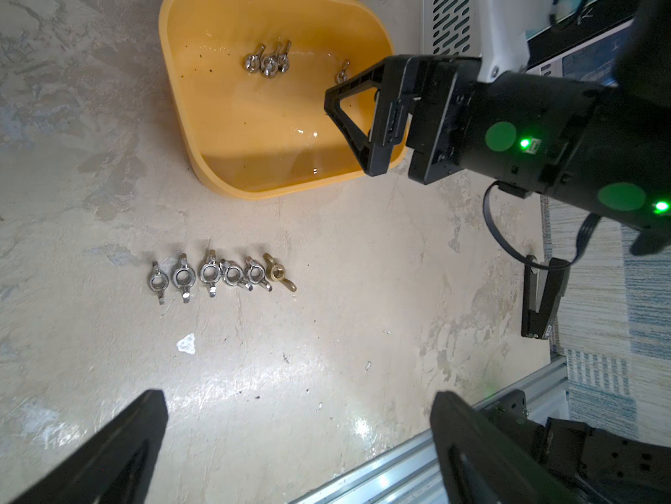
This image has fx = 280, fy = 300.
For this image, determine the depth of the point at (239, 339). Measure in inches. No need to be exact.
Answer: approx. 11 inches
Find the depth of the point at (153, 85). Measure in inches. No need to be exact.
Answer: approx. 9 inches
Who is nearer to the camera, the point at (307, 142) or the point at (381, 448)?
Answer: the point at (307, 142)
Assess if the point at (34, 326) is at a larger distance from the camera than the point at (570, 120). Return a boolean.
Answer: true
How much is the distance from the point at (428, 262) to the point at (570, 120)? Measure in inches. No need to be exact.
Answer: approx. 12 inches
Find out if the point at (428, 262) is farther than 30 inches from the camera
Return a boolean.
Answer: false
